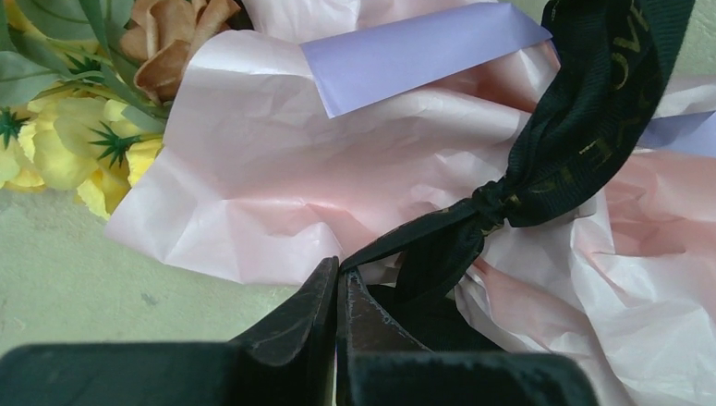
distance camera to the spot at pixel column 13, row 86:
16.4 centimetres
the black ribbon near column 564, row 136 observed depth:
10.4 centimetres
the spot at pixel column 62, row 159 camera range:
17.8 centimetres
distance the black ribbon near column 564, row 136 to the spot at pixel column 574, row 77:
1.6 centimetres
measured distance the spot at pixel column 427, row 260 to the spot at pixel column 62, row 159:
16.7 centimetres
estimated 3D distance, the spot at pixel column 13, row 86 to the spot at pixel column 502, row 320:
21.2 centimetres
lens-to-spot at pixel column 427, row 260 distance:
13.5 centimetres
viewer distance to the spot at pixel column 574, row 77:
10.5 centimetres
